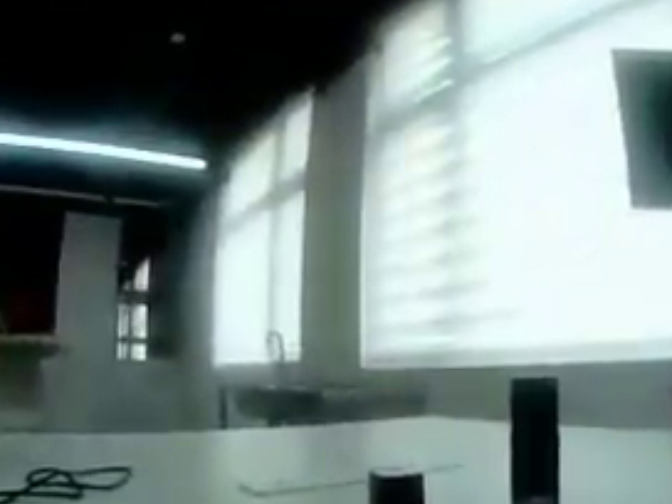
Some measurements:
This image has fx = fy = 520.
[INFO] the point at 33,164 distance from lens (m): 3.466
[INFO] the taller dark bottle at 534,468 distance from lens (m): 0.273
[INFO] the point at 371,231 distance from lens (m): 2.457
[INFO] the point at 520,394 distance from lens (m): 0.288
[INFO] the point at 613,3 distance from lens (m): 1.482
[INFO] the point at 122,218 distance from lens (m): 4.902
